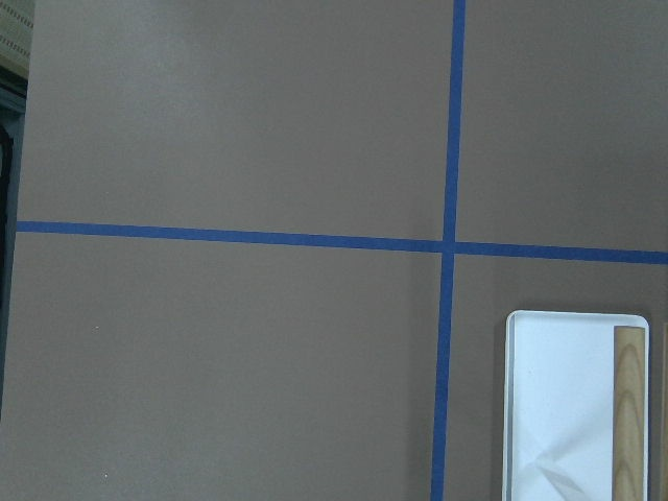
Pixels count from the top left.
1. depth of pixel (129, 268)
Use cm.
around 43 cm
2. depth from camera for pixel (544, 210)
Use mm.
around 392 mm
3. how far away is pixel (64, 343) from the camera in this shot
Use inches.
around 17 in
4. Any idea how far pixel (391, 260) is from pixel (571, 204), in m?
around 0.15 m
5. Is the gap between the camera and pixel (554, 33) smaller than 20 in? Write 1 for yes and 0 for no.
1
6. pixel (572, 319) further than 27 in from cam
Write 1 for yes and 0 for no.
0
